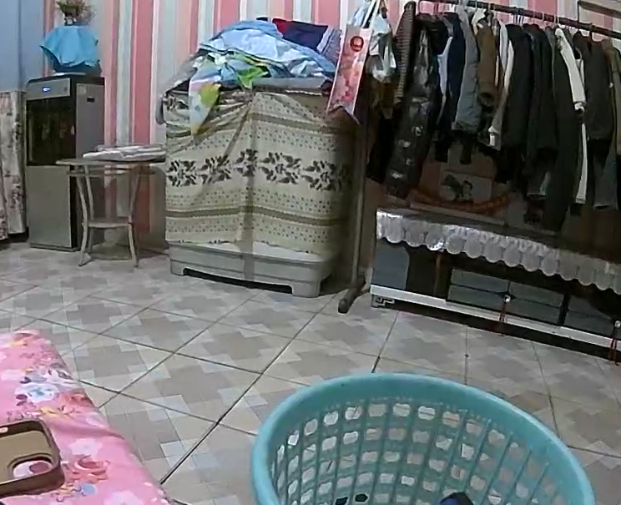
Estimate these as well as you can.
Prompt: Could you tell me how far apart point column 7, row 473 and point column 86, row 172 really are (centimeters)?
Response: I'd say 257.0 centimeters.

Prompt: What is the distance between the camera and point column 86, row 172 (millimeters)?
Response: It's roughly 2576 millimeters from the lens.

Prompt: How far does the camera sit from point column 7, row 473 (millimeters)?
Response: 279 millimeters, roughly.

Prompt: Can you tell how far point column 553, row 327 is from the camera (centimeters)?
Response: About 197.0 centimeters from the camera.

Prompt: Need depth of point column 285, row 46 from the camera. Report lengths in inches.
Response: Roughly 82.1 inches.

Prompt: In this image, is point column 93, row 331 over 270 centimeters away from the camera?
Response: Nope

